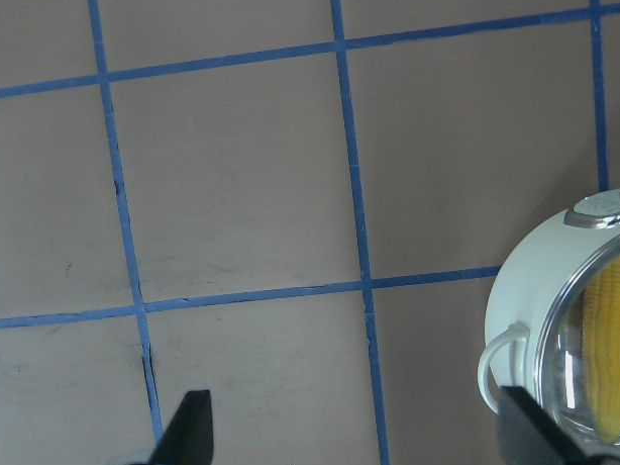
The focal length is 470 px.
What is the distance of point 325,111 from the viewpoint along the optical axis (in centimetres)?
46.1

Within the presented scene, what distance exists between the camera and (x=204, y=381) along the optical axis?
19.70 inches

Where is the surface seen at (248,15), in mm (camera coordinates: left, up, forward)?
(60, 212, 455)

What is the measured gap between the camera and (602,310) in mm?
383

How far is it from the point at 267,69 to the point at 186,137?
0.106m

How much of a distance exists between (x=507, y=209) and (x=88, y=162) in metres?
0.426

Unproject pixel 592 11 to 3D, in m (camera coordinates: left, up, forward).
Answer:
(-0.267, 0.209, 0.434)

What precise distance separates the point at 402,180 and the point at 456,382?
8.53 inches

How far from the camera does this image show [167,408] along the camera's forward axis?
506 mm

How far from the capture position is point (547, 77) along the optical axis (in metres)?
0.444

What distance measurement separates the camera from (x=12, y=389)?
0.515 meters

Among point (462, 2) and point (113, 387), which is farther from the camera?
point (113, 387)

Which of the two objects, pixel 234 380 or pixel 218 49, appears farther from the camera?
pixel 234 380

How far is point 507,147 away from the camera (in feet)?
1.487

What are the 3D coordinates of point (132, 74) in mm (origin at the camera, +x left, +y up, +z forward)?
(177, 158, 469)

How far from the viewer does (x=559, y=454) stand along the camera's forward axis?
0.109 m

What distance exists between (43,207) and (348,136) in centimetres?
32.5

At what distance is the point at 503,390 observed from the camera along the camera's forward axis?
141mm

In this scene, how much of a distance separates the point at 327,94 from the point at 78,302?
1.114 ft

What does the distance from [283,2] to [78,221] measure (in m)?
0.304
